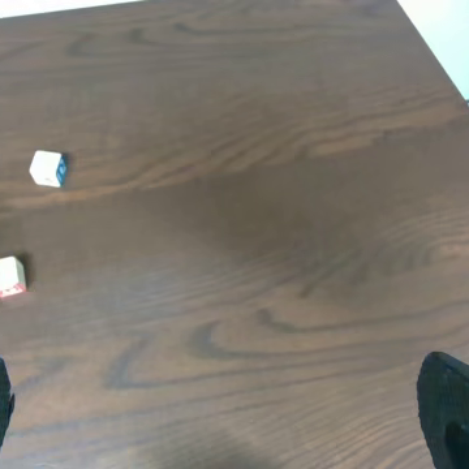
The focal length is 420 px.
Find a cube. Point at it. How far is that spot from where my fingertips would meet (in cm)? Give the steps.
Where the fingertips would meet: pixel (206, 387), depth ~ 9.5 cm
Cube: pixel (47, 168), depth ~ 49.6 cm
Forward = object depth - fingertip depth = 49.6 - 9.5 = 40.1 cm
Right of the fingertips ~ -18.7 cm
Down from the fingertips ~ -10.9 cm
Distance = sqrt(forward**2 + right**2 + down**2) = sqrt(40.1**2 + (-18.7)**2 + (-10.9)**2) = 45.6 cm
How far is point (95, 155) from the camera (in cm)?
54.2
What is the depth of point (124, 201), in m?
0.516
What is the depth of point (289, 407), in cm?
42.6
